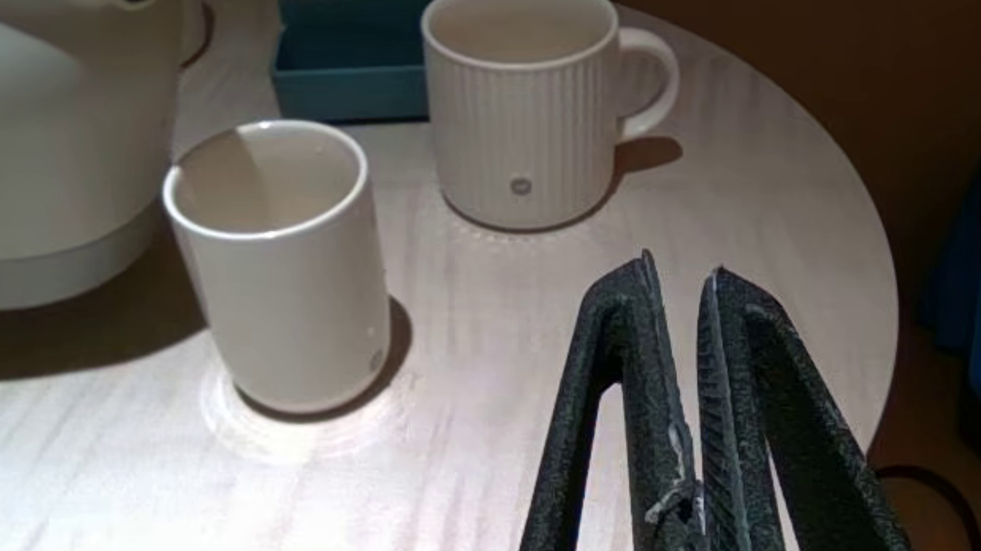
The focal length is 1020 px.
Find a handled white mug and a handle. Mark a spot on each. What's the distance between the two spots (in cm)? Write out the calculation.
Handled white mug: at (525, 37), depth ≈ 50.7 cm
Handle: at (639, 41), depth ≈ 47.9 cm
Gap in the image plane ≈ 5.7 cm
Depth gap = 50.7 − 47.9 = 2.8 cm
Distance = √(gap in the image plane² + depth gap²) = √(5.7² + 2.8²) = 6.4 cm
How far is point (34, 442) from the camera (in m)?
0.41
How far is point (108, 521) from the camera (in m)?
0.38
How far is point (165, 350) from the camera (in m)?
0.44
